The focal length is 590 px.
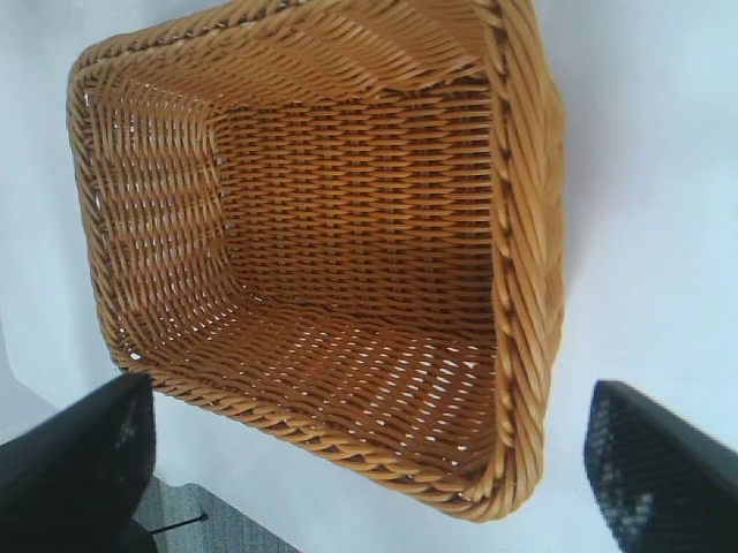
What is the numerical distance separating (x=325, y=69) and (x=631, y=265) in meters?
0.16

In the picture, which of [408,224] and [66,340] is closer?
[408,224]

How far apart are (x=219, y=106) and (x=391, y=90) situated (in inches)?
5.12

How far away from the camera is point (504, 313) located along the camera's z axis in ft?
0.59

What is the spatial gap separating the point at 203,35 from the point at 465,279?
6.36 inches

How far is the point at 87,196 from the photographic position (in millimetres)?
341

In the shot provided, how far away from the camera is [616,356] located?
0.26 metres

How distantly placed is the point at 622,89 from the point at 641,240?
0.06 meters

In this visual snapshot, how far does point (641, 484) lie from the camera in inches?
3.99

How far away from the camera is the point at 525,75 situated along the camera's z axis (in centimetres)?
16.6

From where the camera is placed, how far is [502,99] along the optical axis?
170 millimetres

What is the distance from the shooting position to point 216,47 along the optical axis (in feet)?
0.85

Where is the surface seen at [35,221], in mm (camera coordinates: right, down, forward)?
(-323, -41, 571)

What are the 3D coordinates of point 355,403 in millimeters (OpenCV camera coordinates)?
(-8, 64, 269)

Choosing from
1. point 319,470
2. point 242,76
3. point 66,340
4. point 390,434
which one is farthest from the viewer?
point 66,340

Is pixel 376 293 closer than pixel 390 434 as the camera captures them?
No

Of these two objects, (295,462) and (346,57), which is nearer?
(346,57)

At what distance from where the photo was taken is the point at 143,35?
0.28 m

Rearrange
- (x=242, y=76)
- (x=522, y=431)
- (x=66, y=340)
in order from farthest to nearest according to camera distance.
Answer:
(x=66, y=340)
(x=242, y=76)
(x=522, y=431)

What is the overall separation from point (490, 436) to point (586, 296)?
82 mm

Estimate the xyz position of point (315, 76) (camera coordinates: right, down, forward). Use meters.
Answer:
(-0.028, -0.090, 0.285)

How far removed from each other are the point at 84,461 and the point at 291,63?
216 millimetres

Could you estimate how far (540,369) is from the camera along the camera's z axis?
18.4 cm
